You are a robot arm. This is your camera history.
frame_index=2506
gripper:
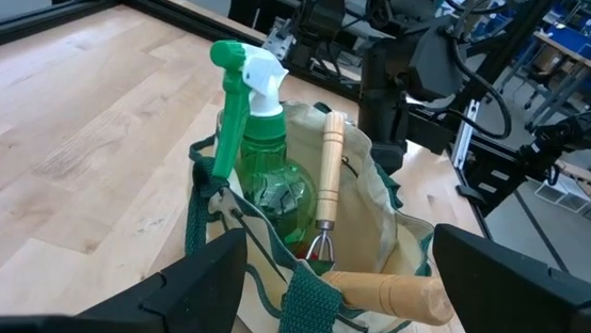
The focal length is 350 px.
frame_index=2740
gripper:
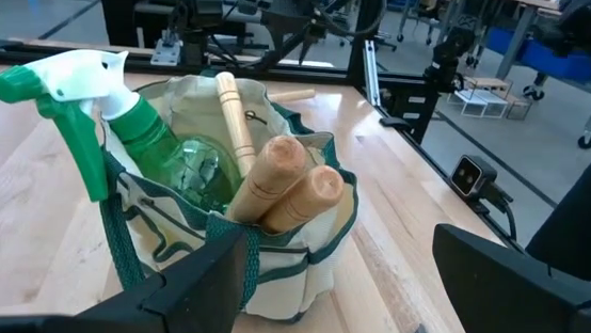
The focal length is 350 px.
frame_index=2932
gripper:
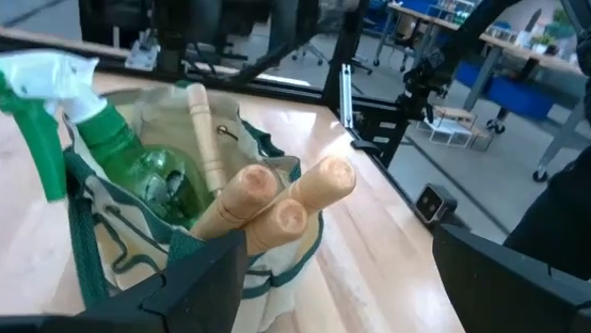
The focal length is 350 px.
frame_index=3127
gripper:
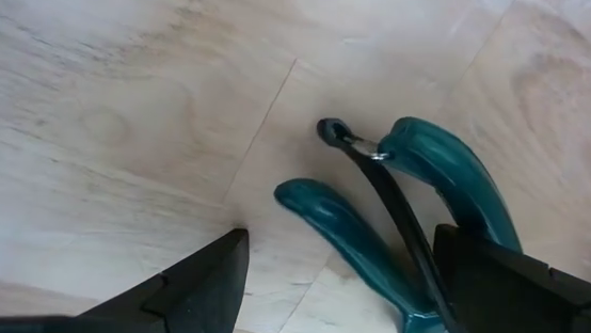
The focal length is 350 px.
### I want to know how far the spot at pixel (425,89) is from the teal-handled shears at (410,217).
34 mm

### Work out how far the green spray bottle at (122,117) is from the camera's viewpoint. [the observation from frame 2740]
211 mm

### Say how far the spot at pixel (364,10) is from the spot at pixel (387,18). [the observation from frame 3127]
6 mm

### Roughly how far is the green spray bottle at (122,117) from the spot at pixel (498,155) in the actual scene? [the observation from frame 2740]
3008 mm

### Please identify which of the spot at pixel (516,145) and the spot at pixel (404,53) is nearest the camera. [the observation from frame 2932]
The spot at pixel (516,145)

